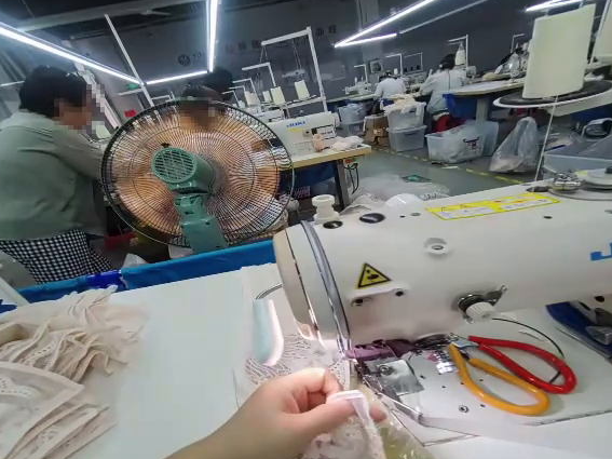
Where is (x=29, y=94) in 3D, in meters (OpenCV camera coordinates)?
(-0.922, -0.592, 1.148)

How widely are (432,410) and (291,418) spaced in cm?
16.5

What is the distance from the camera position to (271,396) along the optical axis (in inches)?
9.08

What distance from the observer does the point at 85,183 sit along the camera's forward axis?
1286mm

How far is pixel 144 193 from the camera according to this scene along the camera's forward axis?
90.5 cm

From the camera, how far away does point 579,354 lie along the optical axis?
346mm

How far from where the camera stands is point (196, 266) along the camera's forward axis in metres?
0.73

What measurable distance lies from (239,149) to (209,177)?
130 millimetres

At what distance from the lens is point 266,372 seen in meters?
0.36

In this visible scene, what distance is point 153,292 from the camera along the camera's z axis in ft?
2.01

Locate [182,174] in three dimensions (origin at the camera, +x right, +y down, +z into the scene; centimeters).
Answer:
(-26.3, -15.0, 72.2)

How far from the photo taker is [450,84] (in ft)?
13.88

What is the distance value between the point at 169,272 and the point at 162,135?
57.3cm

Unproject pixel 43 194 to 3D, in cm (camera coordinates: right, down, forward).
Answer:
(-92.5, -16.3, 117.2)

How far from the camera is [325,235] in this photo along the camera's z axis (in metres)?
0.23
